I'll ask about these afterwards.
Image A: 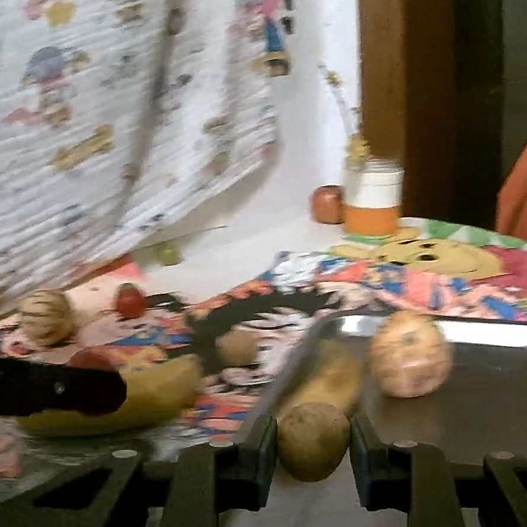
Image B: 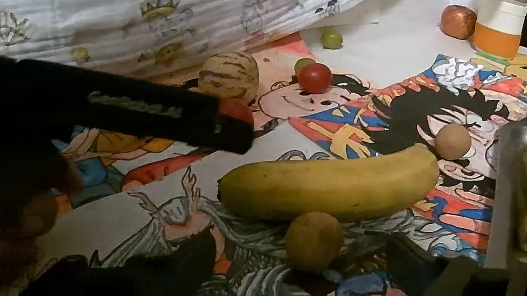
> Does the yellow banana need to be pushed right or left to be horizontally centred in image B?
Left
